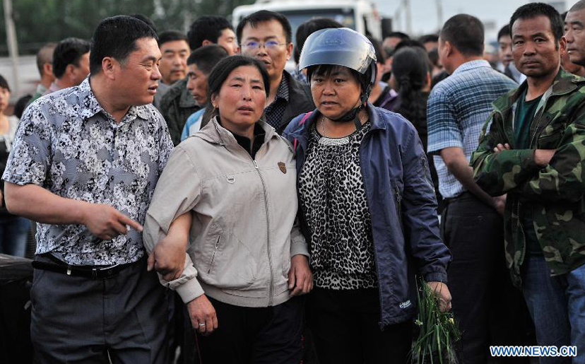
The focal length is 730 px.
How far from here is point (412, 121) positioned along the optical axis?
6.08 metres

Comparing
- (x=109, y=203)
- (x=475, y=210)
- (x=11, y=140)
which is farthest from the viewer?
(x=11, y=140)

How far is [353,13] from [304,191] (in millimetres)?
11203

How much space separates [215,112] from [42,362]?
1.53 m

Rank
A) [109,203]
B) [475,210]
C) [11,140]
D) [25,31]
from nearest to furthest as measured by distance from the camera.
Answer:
[109,203], [475,210], [11,140], [25,31]

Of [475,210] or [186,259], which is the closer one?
[186,259]

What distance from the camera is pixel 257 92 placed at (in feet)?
12.3

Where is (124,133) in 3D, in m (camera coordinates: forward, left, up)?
(3.58, 0.82, 0.24)

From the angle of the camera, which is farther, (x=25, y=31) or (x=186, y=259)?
(x=25, y=31)

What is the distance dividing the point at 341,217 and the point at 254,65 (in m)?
0.91

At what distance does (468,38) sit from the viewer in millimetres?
5368

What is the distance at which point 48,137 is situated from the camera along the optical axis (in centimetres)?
339

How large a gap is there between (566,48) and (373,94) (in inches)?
81.9

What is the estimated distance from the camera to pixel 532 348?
188 inches

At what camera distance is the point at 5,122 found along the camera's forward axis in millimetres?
7241

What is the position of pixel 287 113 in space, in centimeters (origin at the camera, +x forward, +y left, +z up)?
(483, 3, 45)

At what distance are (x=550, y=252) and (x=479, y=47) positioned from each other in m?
2.00

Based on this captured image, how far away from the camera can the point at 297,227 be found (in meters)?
3.85

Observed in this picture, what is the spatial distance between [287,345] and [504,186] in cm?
146

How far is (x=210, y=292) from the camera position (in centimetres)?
361

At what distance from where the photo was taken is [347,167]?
366cm

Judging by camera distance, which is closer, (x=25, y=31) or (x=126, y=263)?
(x=126, y=263)

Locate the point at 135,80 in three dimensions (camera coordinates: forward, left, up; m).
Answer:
(3.49, 0.75, 0.48)
